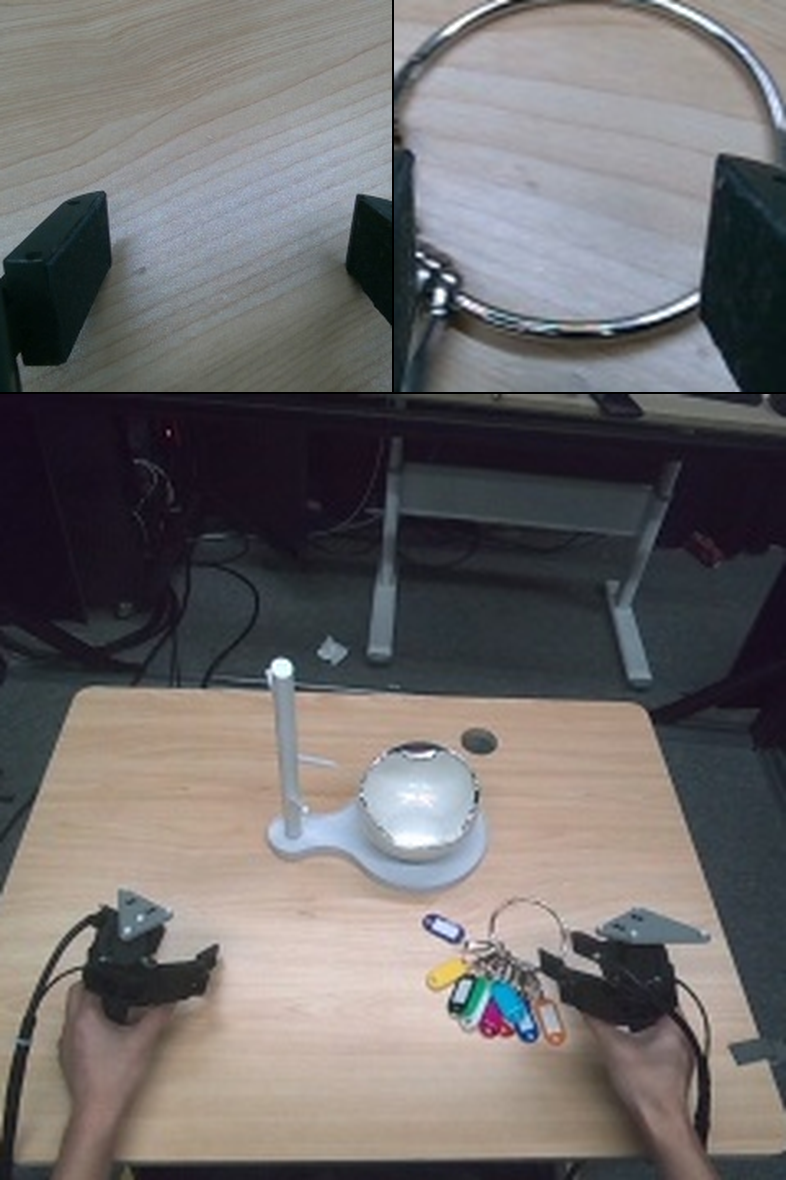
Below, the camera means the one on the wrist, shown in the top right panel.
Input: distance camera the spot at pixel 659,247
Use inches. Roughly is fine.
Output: 6
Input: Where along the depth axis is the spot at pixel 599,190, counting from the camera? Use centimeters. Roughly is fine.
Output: 16
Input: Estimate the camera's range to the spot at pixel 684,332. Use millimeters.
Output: 142
